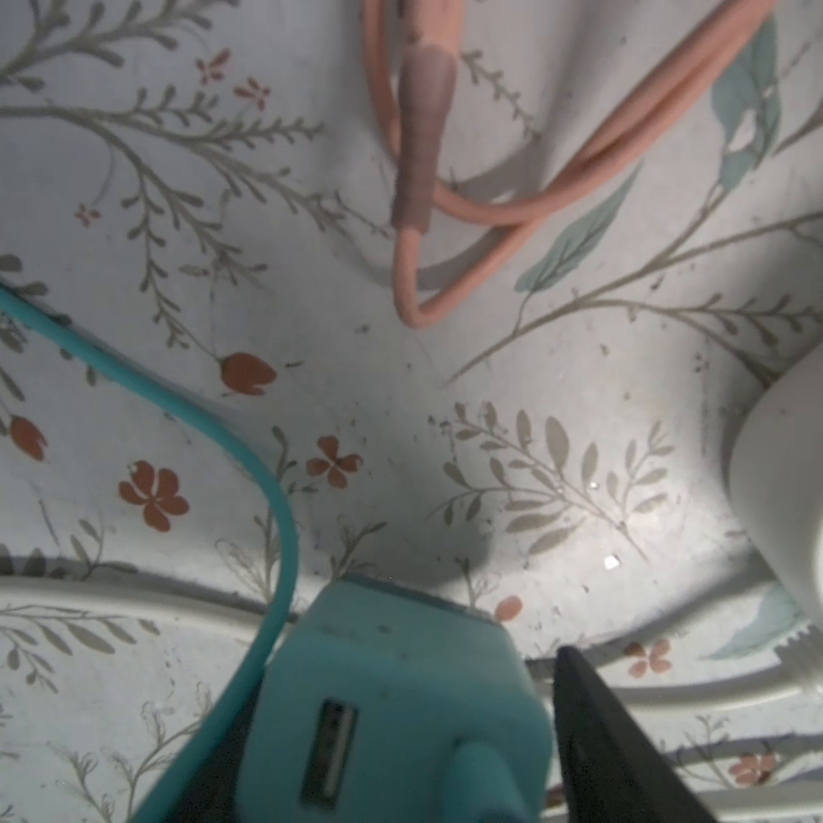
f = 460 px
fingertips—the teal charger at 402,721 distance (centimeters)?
~4 centimeters
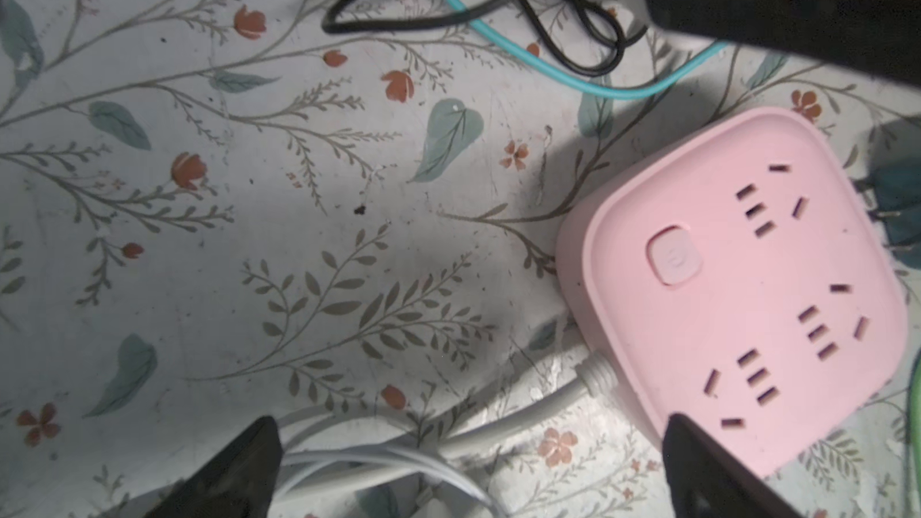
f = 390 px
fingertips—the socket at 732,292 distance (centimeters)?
~9 centimeters
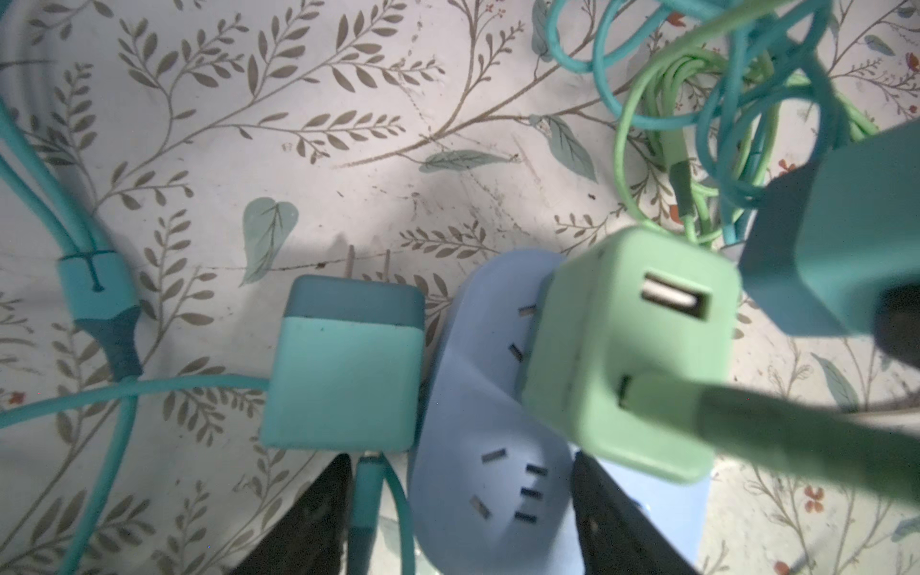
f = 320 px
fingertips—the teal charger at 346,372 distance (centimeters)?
~4 centimeters
